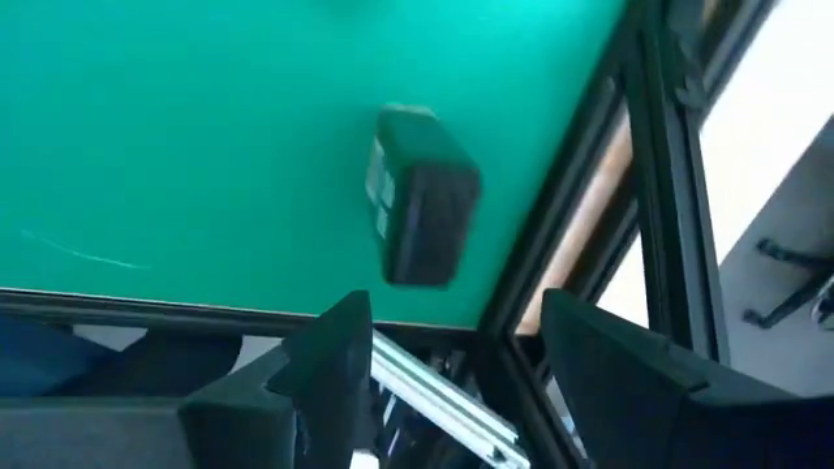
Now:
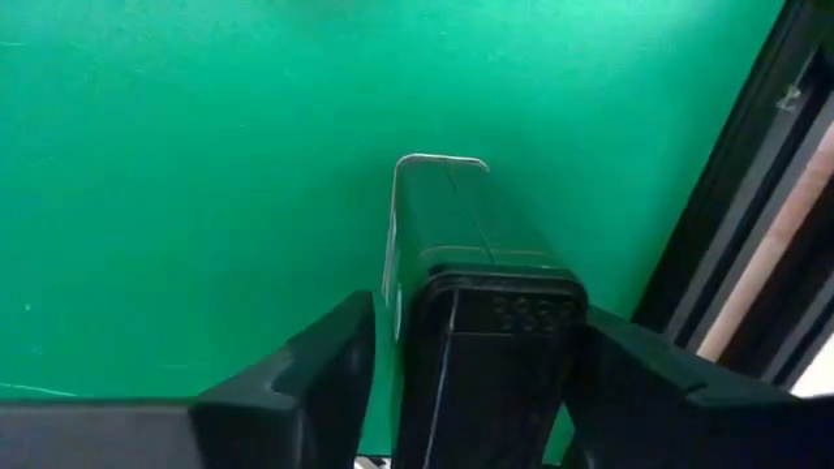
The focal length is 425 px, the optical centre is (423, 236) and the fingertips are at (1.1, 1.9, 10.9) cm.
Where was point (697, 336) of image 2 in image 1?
[560, 233]
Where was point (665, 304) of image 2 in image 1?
[541, 210]
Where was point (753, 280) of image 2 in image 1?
[595, 199]
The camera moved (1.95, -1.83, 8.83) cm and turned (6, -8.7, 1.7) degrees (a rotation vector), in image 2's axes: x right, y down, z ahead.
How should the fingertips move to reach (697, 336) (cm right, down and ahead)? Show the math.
Same point in image 1: (560, 233)
Lens distortion: small
Without the rotation = (560, 233) rotated by (-6, 8.7, -1.7) degrees = (637, 274)
Parallax in y = 274 - 336 = -62 px
Pixels from centre = 274 - 236 = 38 px
Depth = (focal length * move down - pixels from centre * move ahead) / parallax = (425 * (-1.83) - 38 * 8.83) / (-62) = (-777.75 - 335.54) / (-62) = -1113.29 / (-62) = 18.0 cm
Right of the camera: about 11.8 cm
Down from the camera: about 4.3 cm
From the fingertips = (right, down, depth) - fingertips = (11.8, 4.3, 18.0) - (1.1, 1.9, 10.9) = (10.7, 2.4, 7.1) cm
Would closing now pinch that exact spot? no
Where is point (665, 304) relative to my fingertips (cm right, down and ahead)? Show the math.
Same point in image 1: (541, 210)
Lens distortion: small
Without the rotation = (541, 210) rotated by (-6, 8.7, -1.7) degrees = (614, 250)
Parallax in y = 250 - 304 = -54 px
Pixels from centre = 250 - 236 = 14 px
Depth = (focal length * move down - pixels from centre * move ahead) / parallax = (425 * (-1.83) - 14 * 8.83) / (-54) = (-777.75 - 123.62) / (-54) = -901.37 / (-54) = 16.7 cm
Right of the camera = (x - centre x) * depth / focal length = (665 - 423) * 16.7 / 425 = 9.5 cm
Down from the camera = (y - centre y) * depth / focal length = (304 - 236) * 16.7 / 425 = 2.7 cm
From the fingertips = (right, down, depth) - fingertips = (9.5, 2.7, 16.7) - (1.1, 1.9, 10.9) = (8.4, 0.8, 5.8) cm
Would closing now pinch that exact spot? no
